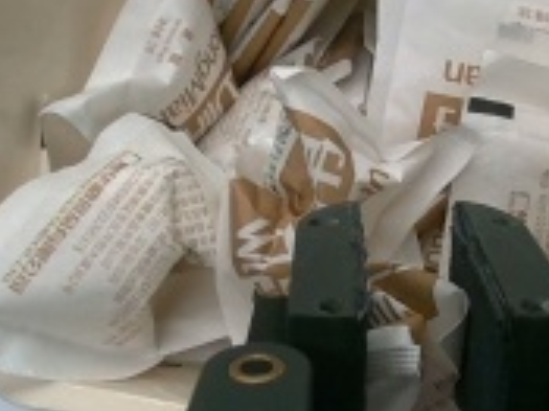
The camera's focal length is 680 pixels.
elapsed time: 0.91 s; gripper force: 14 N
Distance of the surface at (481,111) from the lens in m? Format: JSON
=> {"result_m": 0.131}
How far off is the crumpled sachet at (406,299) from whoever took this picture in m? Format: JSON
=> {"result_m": 0.094}
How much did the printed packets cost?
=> I can't tell what the packets cost from this photo.
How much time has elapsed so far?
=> 0.91 s
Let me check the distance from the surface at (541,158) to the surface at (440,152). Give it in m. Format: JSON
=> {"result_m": 0.022}
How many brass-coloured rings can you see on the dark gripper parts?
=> There is one brass-coloured ring.
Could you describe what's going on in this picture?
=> Dark gripper jaws are reaching over a pile of crumpled white packets with brown printing. The packets are heaped together in what looks like a pale container, and some carry lines of small text.
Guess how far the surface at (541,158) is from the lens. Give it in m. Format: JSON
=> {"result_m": 0.130}
